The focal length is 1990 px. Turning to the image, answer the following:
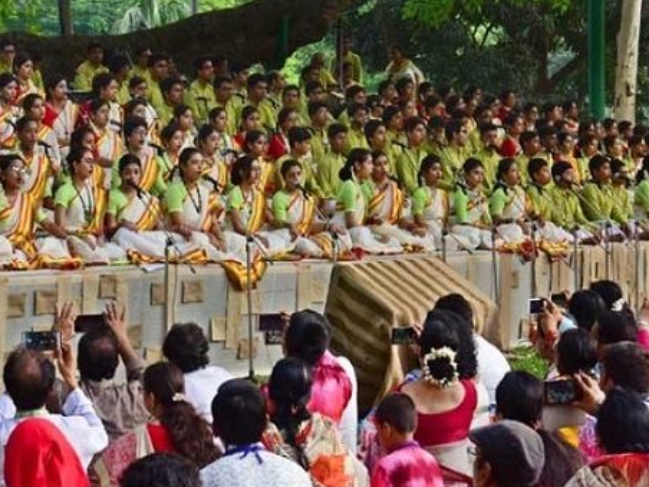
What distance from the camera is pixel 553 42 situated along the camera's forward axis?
32858 mm

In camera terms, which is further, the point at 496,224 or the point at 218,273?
the point at 496,224

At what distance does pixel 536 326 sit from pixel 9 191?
250 inches

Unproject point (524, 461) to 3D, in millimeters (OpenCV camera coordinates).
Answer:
(624, 680, 6208)

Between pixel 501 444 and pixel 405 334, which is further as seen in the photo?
pixel 405 334

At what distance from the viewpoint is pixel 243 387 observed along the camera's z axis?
22.0ft

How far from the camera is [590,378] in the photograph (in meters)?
8.02

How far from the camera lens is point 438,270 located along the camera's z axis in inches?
575

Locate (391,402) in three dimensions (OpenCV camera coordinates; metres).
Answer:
(0.25, 0.61, 7.61)

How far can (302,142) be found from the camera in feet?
59.8

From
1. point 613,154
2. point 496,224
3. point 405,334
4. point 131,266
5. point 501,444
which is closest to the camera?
point 501,444

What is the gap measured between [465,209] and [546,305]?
897 centimetres

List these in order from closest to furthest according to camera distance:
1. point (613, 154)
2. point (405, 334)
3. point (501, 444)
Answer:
1. point (501, 444)
2. point (405, 334)
3. point (613, 154)

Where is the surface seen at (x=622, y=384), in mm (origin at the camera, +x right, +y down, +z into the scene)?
(1165, 550, 7795)

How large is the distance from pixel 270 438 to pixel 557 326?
9.21ft

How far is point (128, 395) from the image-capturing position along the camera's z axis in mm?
8140

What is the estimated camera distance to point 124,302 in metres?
14.4

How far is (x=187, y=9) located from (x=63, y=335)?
46.0 meters

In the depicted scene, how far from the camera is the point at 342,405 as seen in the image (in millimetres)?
8632

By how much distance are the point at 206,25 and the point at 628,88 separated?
218 inches

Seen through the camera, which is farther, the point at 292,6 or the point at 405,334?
the point at 292,6

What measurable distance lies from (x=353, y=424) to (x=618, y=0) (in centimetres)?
2291

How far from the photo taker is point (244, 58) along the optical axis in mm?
26248
